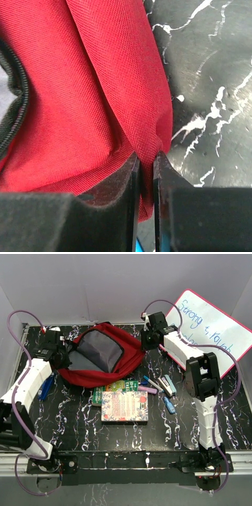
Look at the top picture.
Looking down the gripper's axis, how far ahead of the tips is the dark zipper seen at (x=15, y=105)?
A) 7 centimetres
B) 4 centimetres
=> B)
Horizontal alignment with the dark zipper seen at (x=15, y=105) requires moving which way, left or right?
A) right
B) left
=> B)
